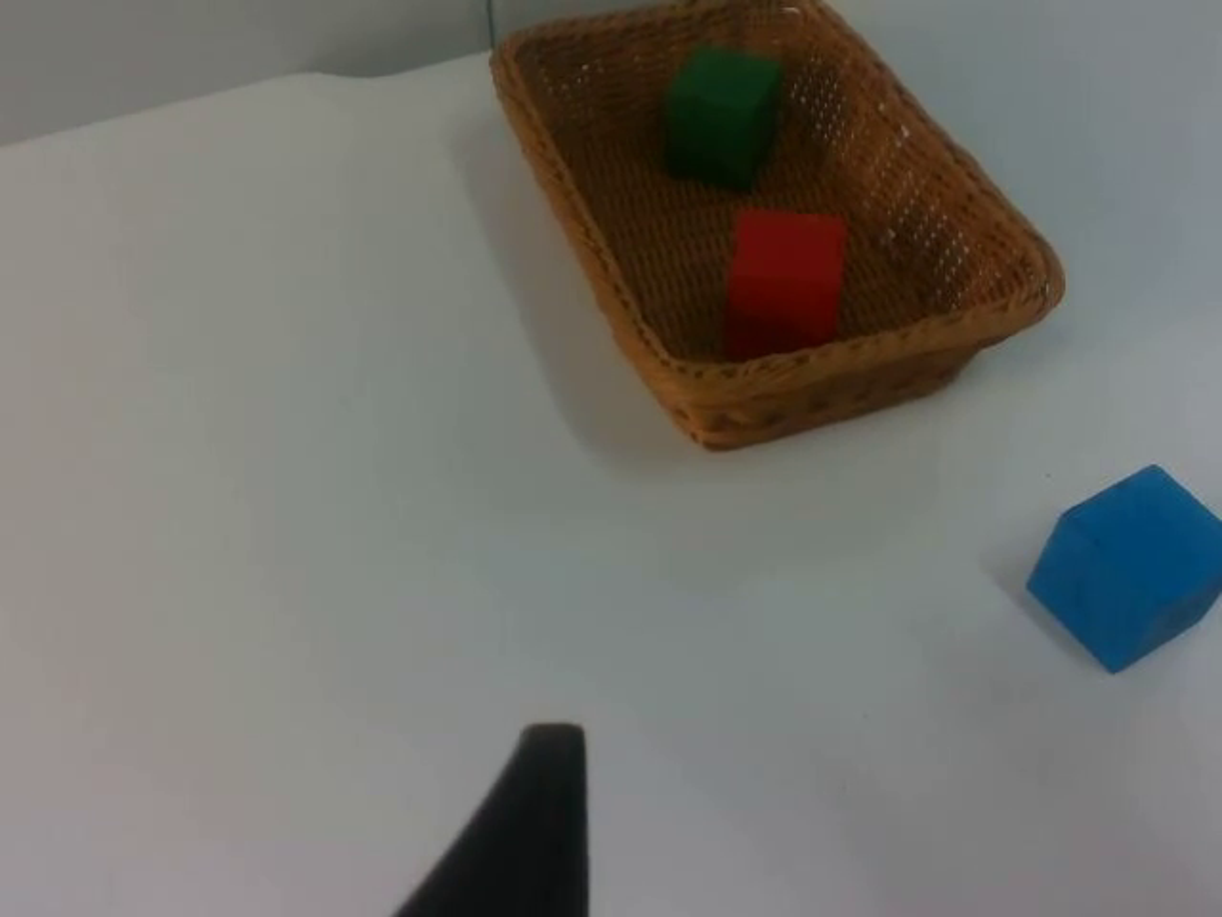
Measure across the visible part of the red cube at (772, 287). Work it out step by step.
Real size ≈ 4.7 cm
Edge pixels: (728, 283), (838, 294)
Size in the image = √((838 - 728)² + (294 - 283)²) = 111 px
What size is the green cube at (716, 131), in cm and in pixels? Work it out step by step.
Real size ≈ 6.6 cm
Edge pixels: (707, 181), (733, 52)
Size in the image = √((733 - 707)² + (181 - 52)²) = 132 px
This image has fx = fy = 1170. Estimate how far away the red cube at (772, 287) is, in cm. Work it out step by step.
Distance from the camera = focal length × real size / size in the image = 1170 × 4.7 / 111 = 49.5 cm
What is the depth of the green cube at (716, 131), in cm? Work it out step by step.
Distance from the camera = focal length × real size / size in the image = 1170 × 6.6 / 132 = 58.5 cm
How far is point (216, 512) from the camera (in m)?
0.50
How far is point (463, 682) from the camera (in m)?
0.45
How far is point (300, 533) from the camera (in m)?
0.49
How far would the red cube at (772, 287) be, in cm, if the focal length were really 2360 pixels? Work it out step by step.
Distance from the camera = focal length × real size / size in the image = 2360 × 4.7 / 111 = 99.9 cm
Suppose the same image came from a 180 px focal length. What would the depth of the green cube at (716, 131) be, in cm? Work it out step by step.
Distance from the camera = focal length × real size / size in the image = 180 × 6.6 / 132 = 9.0 cm
